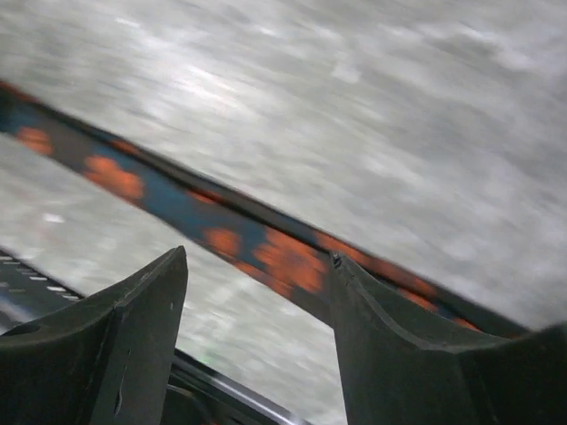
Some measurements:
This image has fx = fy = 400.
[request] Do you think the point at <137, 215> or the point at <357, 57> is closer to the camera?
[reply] The point at <357, 57>.
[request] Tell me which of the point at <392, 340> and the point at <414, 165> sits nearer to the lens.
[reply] The point at <392, 340>.
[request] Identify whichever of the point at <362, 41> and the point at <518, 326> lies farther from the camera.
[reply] The point at <518, 326>.
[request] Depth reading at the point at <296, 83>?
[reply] 212 mm.
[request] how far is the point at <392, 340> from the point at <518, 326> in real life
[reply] 215 mm.
